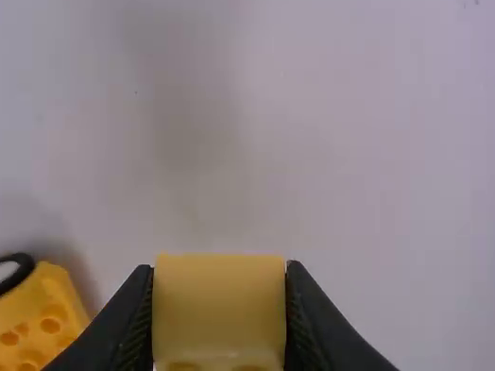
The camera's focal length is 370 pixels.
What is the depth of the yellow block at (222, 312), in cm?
8.5
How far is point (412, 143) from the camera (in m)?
0.16
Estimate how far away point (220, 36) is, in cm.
13.8
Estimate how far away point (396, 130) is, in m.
0.16
